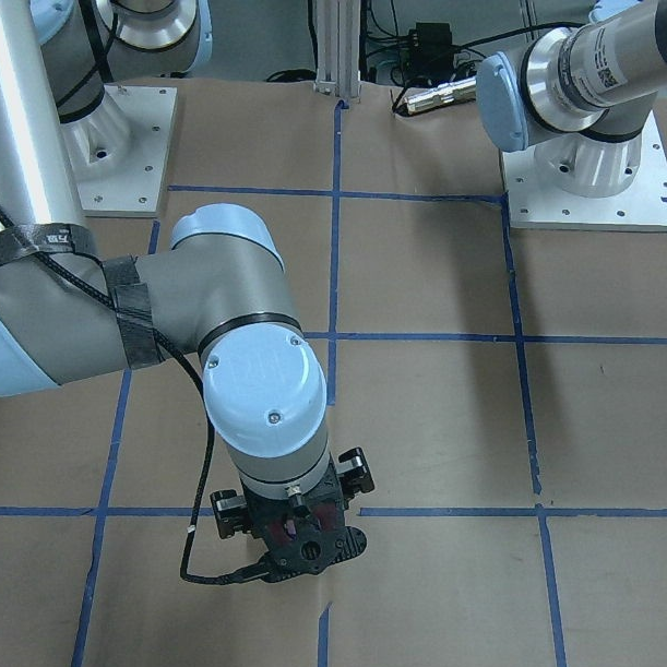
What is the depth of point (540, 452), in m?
0.902
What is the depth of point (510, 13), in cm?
237.4
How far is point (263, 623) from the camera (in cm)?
79.2
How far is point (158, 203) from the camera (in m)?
1.062
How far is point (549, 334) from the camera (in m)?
0.988
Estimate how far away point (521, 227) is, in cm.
107.6
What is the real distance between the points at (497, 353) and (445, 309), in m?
0.091
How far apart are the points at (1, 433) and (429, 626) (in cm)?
53.4
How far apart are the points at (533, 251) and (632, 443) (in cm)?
30.7
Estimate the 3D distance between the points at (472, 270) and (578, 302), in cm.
14.9
